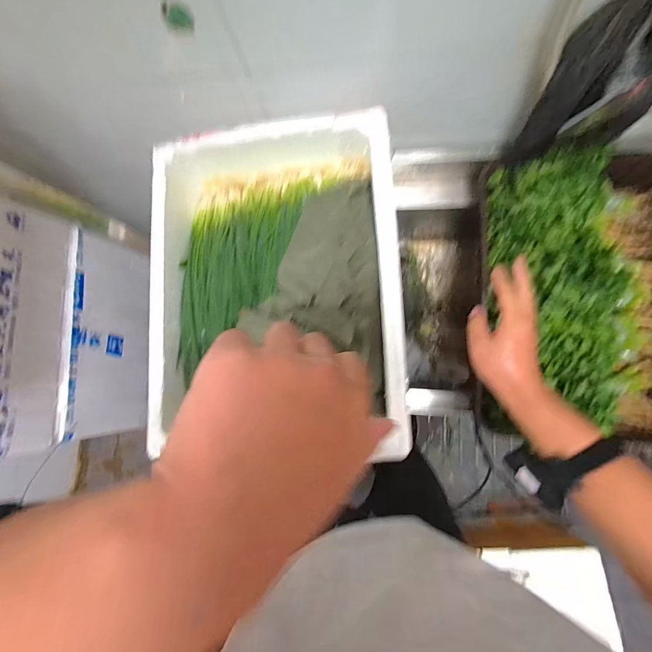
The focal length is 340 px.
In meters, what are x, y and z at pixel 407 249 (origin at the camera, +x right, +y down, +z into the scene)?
(0.260, -0.247, 1.095)

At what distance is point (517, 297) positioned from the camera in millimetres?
429

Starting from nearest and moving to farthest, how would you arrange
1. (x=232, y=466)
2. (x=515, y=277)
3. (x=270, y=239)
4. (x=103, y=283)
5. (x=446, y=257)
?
(x=232, y=466) < (x=515, y=277) < (x=270, y=239) < (x=103, y=283) < (x=446, y=257)

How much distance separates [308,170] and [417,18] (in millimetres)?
336

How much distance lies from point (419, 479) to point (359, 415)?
817 mm

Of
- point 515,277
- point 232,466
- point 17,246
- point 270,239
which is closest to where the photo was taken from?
point 232,466

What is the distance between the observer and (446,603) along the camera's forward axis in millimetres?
282

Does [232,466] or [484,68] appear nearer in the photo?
[232,466]

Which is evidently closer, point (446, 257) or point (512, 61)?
point (512, 61)

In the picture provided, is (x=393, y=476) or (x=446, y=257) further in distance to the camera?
(x=446, y=257)

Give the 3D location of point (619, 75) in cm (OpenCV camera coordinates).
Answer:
(40.1, -34.2, 46.7)

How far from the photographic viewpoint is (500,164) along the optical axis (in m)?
0.75

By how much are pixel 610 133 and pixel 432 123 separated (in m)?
0.32

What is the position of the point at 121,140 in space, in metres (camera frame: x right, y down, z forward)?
(-0.381, -0.346, 0.637)

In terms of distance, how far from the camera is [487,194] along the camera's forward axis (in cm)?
77.8

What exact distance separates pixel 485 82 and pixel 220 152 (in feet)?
1.80

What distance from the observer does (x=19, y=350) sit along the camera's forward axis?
2.405 feet

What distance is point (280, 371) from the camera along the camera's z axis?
155mm

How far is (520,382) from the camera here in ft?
1.29

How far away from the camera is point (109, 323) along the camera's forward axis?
0.96 metres

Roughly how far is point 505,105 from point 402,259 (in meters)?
0.47

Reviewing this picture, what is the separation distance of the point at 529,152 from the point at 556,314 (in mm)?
300

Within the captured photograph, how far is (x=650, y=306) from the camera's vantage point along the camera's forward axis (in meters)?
0.66
